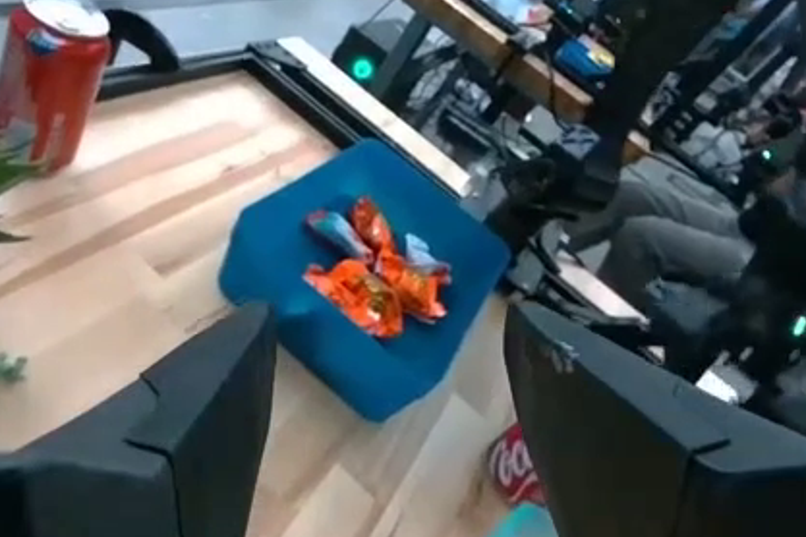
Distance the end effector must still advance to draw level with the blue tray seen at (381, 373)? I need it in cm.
around 27.3 cm
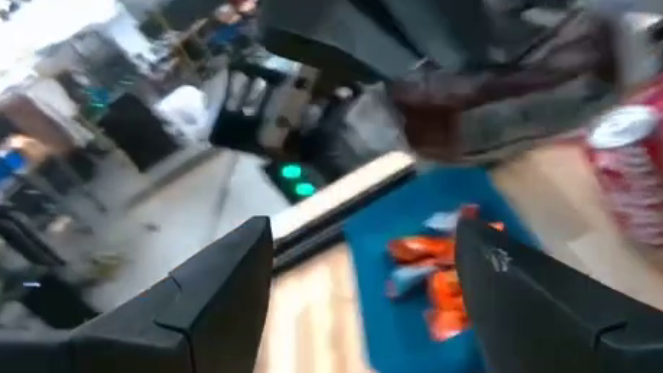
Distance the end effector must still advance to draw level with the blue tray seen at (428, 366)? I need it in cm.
around 22.6 cm
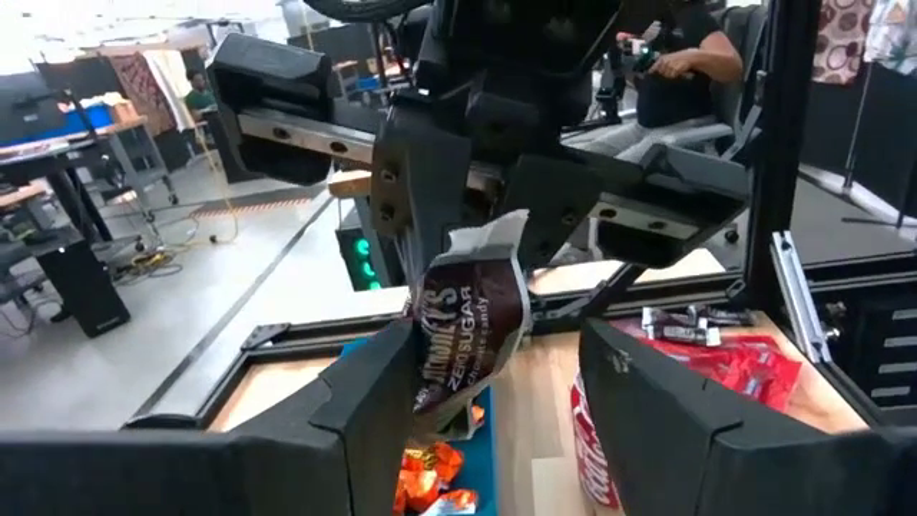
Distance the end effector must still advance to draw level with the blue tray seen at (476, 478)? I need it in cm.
around 25.8 cm
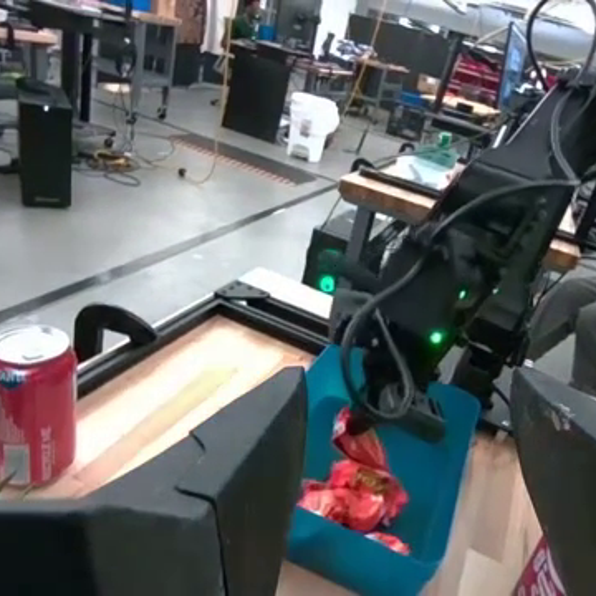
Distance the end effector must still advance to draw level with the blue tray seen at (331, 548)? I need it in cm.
around 22.5 cm
